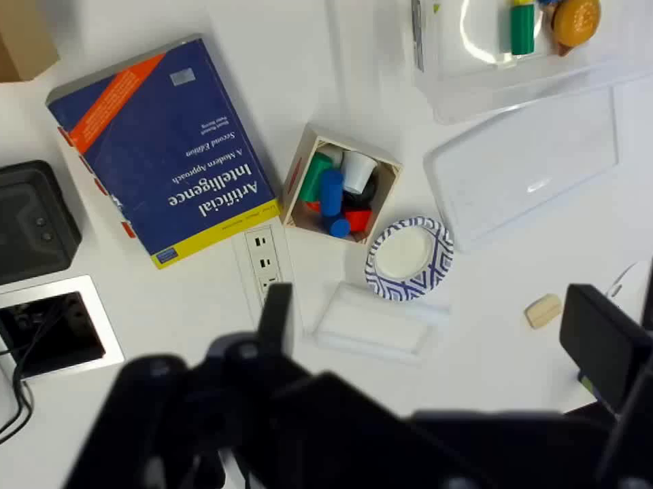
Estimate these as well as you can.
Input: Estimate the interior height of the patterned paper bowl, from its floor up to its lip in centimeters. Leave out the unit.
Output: 3.0
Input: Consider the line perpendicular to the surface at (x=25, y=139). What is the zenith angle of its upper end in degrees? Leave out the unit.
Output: 0
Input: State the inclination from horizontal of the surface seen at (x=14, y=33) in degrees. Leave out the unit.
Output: 79
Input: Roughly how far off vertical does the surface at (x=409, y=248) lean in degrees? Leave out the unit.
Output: 89
